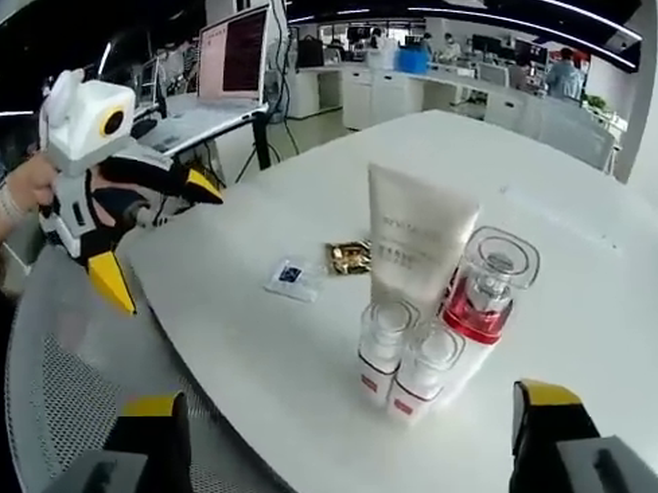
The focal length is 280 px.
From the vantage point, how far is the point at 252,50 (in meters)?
0.478

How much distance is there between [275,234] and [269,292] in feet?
0.365

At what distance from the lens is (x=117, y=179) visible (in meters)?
0.214

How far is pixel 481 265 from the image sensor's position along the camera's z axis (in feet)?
0.388

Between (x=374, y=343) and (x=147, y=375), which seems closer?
(x=374, y=343)

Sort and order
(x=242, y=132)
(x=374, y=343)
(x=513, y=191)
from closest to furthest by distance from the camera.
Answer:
(x=374, y=343) → (x=513, y=191) → (x=242, y=132)

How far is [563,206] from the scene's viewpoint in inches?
17.31

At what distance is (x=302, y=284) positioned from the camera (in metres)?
0.331

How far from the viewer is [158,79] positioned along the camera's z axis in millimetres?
995

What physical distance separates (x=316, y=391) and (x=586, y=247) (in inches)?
19.09

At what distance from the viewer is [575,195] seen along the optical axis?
477 millimetres

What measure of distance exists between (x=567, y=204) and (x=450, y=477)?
0.578 m

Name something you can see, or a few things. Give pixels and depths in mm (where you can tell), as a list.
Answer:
- white table (622, 306)
- white tube (413, 250): 143 mm
- clear cap (487, 286)
- laptop (238, 58): 514 mm
- mesh chair (70, 414)

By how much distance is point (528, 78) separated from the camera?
2262 mm

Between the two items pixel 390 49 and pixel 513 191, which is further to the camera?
pixel 390 49

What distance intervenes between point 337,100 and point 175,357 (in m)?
3.785

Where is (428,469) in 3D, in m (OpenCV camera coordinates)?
(0.076, 0.176, 0.162)

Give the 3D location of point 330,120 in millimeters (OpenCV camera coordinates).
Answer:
(-4, -1622, 3381)
